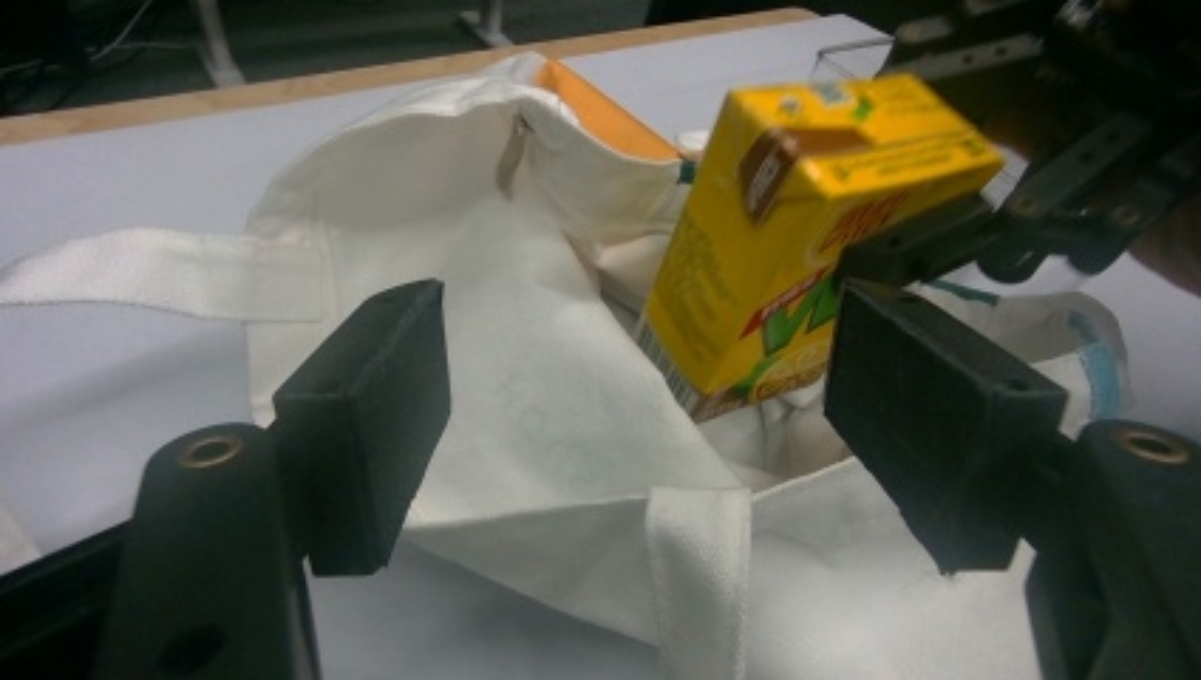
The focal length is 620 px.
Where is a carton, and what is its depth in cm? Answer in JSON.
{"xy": [794, 239], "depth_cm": 15.4}
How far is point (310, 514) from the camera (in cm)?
7.6
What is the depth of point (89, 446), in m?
0.22
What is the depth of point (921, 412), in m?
0.08
